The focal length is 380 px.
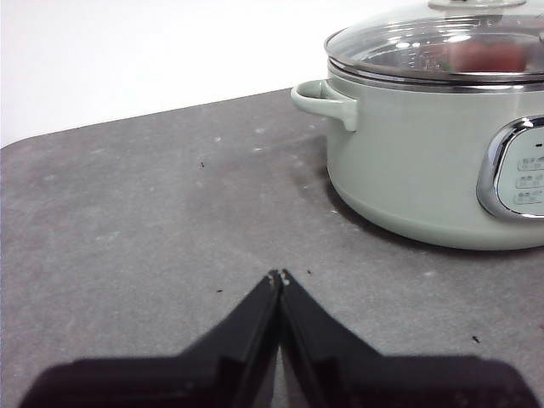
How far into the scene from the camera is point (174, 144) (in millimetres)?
585

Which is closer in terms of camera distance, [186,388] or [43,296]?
[186,388]

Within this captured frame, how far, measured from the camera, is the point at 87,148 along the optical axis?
0.613 m

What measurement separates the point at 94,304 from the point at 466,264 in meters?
0.291

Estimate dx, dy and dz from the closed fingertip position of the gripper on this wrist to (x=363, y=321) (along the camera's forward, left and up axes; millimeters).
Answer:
(130, -58, -53)

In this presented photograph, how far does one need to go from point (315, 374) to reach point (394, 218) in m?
0.244

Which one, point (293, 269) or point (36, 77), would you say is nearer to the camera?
point (293, 269)

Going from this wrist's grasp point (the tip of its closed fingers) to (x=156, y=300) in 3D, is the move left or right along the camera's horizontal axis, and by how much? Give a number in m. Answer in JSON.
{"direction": "left", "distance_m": 0.095}

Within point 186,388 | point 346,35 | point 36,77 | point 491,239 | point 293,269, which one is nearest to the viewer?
point 186,388

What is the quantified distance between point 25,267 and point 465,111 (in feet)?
1.269

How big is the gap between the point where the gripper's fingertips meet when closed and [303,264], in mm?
188

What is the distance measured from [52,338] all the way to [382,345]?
0.768ft

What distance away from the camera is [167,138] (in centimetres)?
60.7

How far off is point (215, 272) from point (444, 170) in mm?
193

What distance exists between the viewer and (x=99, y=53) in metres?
0.661

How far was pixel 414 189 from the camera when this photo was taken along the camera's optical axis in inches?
10.91

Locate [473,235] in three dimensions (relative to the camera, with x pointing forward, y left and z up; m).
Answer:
(0.275, -0.138, -0.022)

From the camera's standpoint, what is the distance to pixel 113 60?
26.48 inches

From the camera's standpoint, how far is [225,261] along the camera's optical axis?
33.4cm

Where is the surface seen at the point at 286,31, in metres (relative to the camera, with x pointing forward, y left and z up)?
(0.729, -0.016, 0.325)

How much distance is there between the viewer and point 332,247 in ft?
1.092

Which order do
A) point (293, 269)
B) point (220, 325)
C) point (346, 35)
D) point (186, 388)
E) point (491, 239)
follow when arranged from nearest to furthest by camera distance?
point (186, 388)
point (220, 325)
point (491, 239)
point (293, 269)
point (346, 35)

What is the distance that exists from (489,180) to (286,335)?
0.654 feet

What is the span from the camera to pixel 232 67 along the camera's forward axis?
735 millimetres

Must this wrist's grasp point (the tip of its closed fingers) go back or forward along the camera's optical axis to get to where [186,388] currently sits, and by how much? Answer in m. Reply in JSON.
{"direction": "back", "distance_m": 0.080}

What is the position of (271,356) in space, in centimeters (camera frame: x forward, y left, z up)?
(11.4, 0.2, -4.5)

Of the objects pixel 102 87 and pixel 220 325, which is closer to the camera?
pixel 220 325
